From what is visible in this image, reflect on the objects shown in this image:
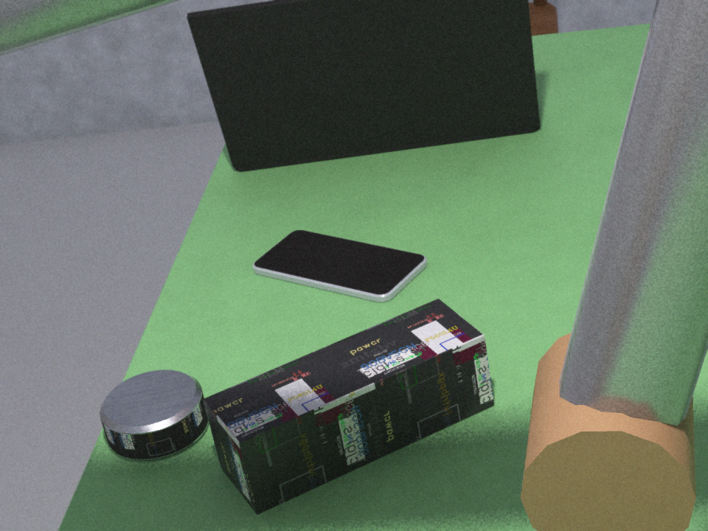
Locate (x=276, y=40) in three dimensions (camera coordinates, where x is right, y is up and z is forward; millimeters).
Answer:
(-77, 227, 1468)

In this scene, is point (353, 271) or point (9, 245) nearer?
point (353, 271)

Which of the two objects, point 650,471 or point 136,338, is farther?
point 136,338

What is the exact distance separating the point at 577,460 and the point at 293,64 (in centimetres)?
82.6

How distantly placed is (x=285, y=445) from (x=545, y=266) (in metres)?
0.361

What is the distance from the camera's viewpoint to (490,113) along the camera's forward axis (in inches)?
60.86

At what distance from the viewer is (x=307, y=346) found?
1.280 meters

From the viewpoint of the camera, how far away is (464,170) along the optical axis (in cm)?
151.7

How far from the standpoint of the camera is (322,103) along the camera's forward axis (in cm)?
153.0

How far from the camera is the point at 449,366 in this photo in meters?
1.123

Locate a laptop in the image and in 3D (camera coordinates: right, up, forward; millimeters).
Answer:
(365, 76), at (12, 195, 1505)

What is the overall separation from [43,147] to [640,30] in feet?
7.795

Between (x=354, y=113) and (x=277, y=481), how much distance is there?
0.558 metres

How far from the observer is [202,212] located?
5.026ft

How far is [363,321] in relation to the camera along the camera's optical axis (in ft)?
4.261

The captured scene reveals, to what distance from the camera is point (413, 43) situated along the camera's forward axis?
4.837 ft

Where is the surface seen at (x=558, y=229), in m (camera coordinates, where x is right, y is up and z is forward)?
(0.194, 0.034, 1.382)

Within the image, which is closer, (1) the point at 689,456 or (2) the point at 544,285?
(1) the point at 689,456

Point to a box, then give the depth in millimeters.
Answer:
(349,403), 1091 millimeters
